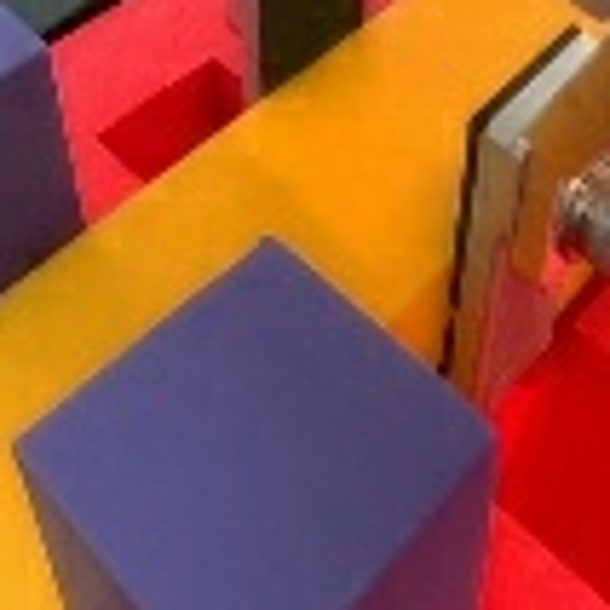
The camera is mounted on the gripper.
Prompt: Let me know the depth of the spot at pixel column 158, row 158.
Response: 0.220 meters.

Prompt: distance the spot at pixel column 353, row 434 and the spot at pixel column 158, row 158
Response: 0.154 meters.

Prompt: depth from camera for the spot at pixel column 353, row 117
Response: 0.139 meters.

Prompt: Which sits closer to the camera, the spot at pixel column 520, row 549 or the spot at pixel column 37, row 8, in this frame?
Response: The spot at pixel column 520, row 549.

